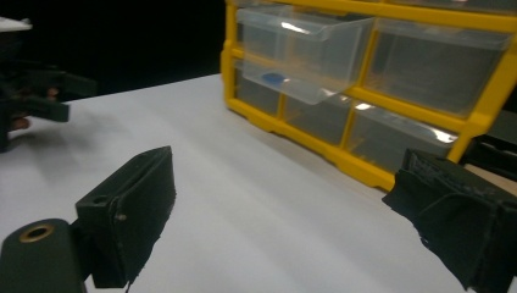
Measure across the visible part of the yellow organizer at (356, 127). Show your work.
Real size ~ 40.4 cm
Edge pixels: (224, 95), (507, 95)
Size in the image = 507 - 224 = 283 px
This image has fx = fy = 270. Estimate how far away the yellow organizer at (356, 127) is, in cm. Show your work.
Distance from the camera = focal length * real size / size in the image = 270 * 40.4 / 283 = 38.5 cm
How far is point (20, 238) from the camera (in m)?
0.058
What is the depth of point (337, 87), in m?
0.301
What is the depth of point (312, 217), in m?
0.303
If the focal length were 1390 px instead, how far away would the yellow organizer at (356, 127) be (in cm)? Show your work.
Distance from the camera = focal length * real size / size in the image = 1390 * 40.4 / 283 = 198.4 cm
